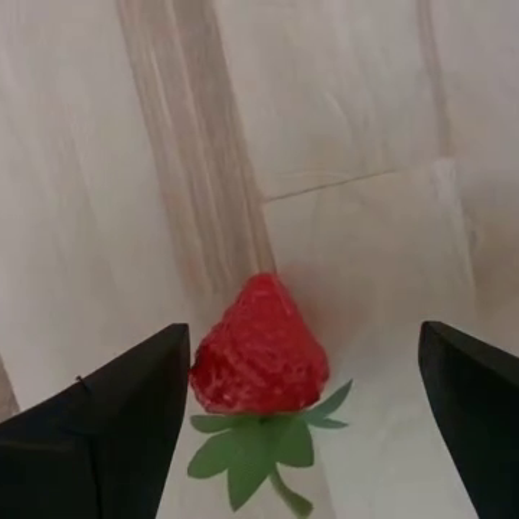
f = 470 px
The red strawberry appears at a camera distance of 0.100 m.
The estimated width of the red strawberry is 0.030 m.
